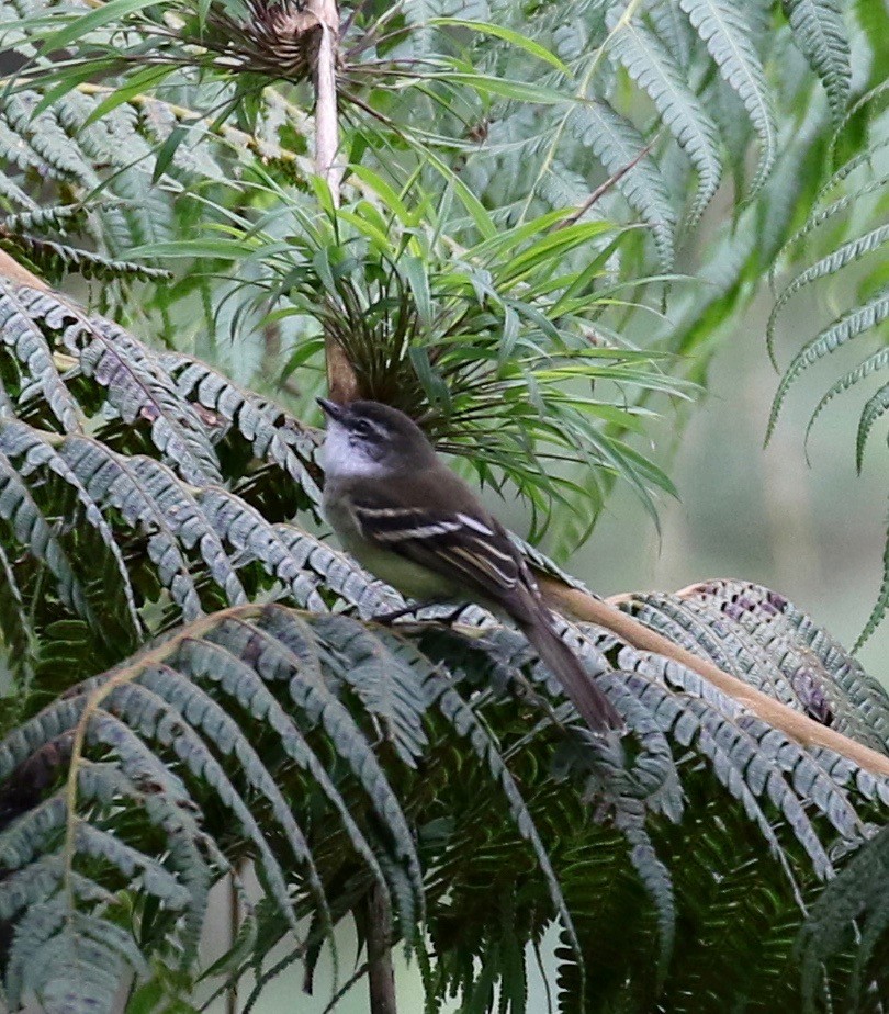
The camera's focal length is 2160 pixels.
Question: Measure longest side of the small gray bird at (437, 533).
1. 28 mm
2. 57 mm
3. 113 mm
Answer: 3.

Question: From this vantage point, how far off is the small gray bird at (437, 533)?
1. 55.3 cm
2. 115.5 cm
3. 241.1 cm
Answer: 1.

